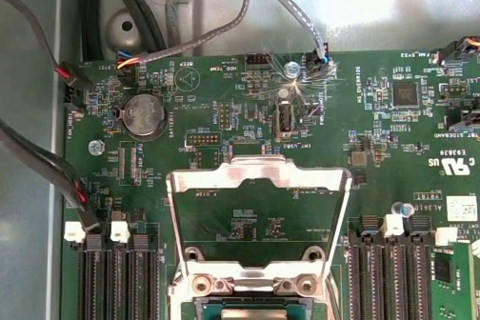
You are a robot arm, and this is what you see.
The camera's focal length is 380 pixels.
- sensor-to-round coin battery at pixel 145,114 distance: 7 in.
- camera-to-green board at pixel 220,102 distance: 7 in.
